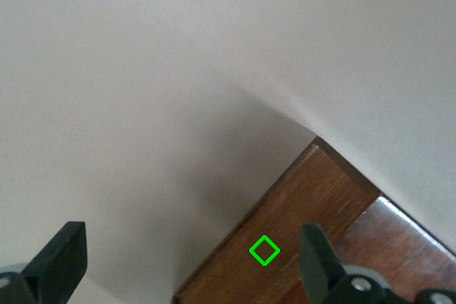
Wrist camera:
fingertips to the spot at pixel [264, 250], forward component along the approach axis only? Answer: 10.7 inches
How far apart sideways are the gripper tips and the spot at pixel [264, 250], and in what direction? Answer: Right 2.8 inches
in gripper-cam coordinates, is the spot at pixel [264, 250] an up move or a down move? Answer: Down
